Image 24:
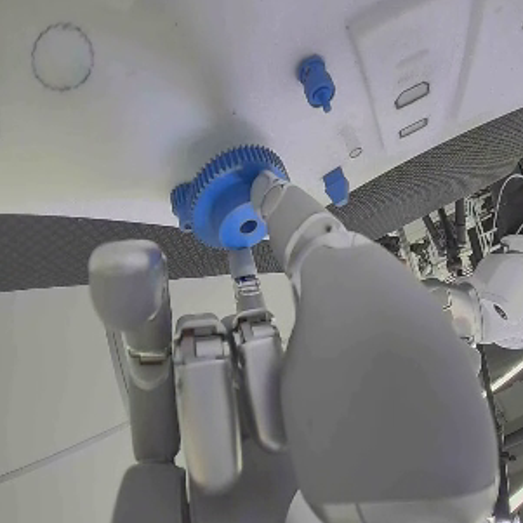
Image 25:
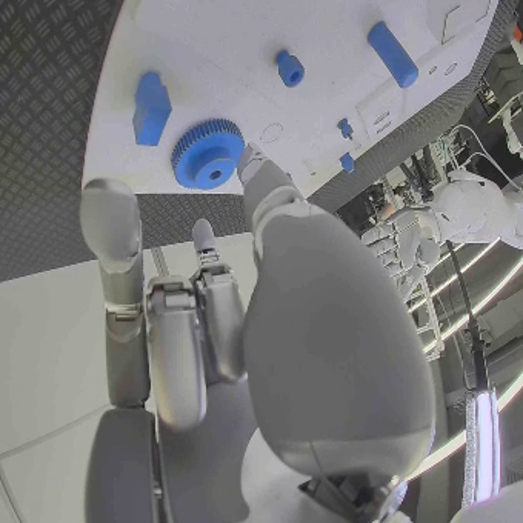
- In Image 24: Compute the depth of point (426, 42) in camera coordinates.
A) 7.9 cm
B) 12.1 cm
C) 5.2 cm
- A) 7.9 cm
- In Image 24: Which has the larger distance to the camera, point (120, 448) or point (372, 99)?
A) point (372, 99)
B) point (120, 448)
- B) point (120, 448)
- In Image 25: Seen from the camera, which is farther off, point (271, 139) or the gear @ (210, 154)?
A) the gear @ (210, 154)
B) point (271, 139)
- B) point (271, 139)
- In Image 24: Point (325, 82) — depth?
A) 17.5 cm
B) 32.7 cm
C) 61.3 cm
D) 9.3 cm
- D) 9.3 cm
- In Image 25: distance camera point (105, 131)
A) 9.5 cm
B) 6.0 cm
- A) 9.5 cm
